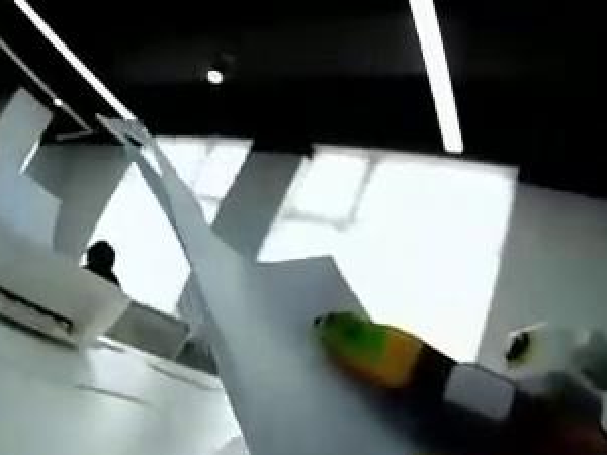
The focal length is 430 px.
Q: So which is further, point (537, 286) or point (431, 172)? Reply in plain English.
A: Farther: point (431, 172)
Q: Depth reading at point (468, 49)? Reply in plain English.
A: Around 7.7 ft.
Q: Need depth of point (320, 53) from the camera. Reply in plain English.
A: Its depth is about 9.7 ft.
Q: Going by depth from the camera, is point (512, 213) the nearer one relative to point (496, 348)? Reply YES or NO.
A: NO
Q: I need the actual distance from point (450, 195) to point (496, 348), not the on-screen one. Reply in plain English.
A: I get 3.8 ft.
